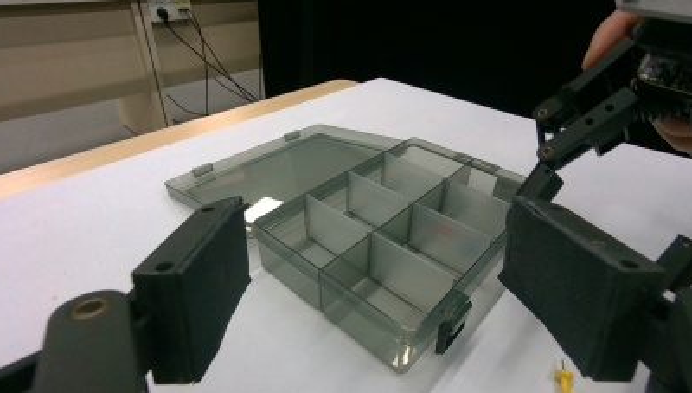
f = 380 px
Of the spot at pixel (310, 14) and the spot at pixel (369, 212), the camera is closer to the spot at pixel (369, 212).
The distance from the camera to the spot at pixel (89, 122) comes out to 210 cm.
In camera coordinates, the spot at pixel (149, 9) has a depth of 144 cm.
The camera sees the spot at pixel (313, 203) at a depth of 28 cm.
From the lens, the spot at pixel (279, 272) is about 26 cm away.
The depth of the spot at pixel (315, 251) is 29 cm.
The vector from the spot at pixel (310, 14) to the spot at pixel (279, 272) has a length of 121 cm.
